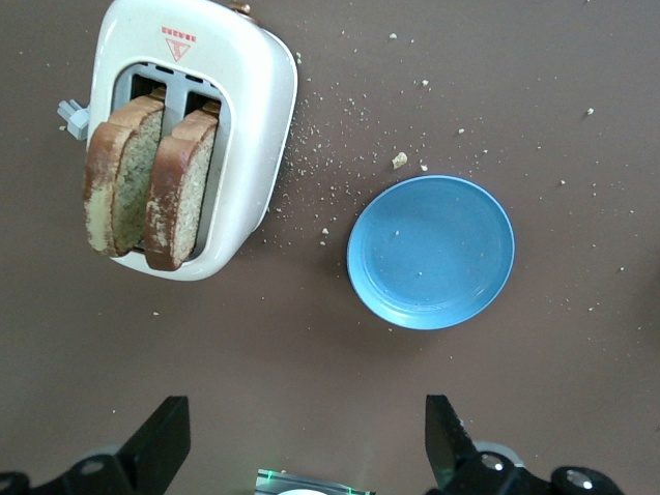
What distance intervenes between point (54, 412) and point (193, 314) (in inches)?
11.79

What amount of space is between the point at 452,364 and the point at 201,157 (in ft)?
1.449

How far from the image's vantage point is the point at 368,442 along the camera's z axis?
61.4 centimetres

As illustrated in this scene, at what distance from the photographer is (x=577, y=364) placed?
0.549 m

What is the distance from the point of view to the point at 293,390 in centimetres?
58.4

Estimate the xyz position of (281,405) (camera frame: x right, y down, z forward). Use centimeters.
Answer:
(-7.2, 23.5, 59.4)

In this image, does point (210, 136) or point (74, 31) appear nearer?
point (210, 136)

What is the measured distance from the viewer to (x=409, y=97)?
1.433 feet

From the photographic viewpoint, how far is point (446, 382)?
1.864 feet

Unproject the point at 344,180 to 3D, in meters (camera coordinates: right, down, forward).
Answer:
(0.017, -0.078, 0.471)

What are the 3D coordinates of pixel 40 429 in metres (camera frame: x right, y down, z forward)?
(-0.455, 0.286, 0.628)

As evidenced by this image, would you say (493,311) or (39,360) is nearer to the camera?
(493,311)

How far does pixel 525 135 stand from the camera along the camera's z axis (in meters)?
0.445

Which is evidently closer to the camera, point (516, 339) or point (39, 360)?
point (516, 339)

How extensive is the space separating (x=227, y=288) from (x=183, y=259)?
0.223m

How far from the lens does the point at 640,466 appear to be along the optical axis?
610mm

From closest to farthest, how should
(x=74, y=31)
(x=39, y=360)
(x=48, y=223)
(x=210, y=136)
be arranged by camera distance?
(x=210, y=136), (x=74, y=31), (x=48, y=223), (x=39, y=360)

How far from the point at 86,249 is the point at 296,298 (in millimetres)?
277

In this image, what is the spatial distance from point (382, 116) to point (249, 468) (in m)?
0.574

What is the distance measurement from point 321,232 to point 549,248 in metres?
0.282

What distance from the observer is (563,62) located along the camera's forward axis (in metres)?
0.419

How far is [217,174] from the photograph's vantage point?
1.035 ft

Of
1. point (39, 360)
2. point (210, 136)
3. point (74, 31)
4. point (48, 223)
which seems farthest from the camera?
point (39, 360)
